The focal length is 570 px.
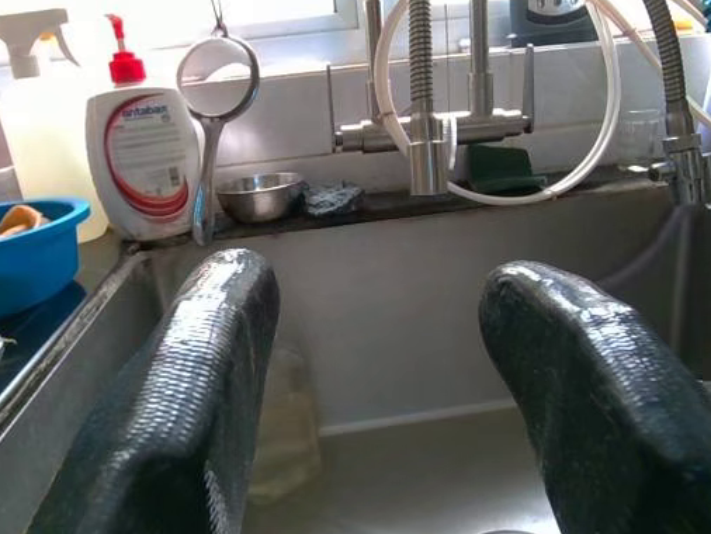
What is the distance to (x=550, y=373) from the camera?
0.255ft

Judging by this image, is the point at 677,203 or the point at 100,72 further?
the point at 100,72

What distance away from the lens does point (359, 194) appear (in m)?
0.512

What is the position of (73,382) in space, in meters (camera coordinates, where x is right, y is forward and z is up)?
(-0.158, 0.316, -0.065)

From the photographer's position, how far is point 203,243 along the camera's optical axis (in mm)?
496

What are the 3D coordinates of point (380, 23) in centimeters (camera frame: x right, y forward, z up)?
(2.2, 47.9, 21.2)

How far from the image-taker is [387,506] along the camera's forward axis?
489 millimetres

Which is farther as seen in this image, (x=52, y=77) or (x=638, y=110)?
(x=638, y=110)

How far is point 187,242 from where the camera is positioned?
0.496 metres

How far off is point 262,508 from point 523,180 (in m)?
0.377

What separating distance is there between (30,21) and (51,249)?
0.236 m

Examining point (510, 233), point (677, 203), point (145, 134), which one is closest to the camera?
point (677, 203)

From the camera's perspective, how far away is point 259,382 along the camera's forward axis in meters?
0.085

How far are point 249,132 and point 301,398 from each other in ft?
0.822

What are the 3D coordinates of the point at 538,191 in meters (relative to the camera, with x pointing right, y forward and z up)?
(0.170, 0.519, 0.070)

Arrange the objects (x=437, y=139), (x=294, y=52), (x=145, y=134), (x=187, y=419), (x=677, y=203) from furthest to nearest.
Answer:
(x=294, y=52), (x=145, y=134), (x=677, y=203), (x=437, y=139), (x=187, y=419)

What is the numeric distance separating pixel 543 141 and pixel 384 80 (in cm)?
19.2

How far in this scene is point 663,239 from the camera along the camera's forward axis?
547mm

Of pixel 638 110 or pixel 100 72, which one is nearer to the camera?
pixel 100 72

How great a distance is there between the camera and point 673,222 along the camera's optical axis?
541mm

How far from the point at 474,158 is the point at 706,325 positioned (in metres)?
0.271

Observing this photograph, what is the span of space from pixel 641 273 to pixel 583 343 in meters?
0.553

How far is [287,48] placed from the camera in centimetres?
59.5
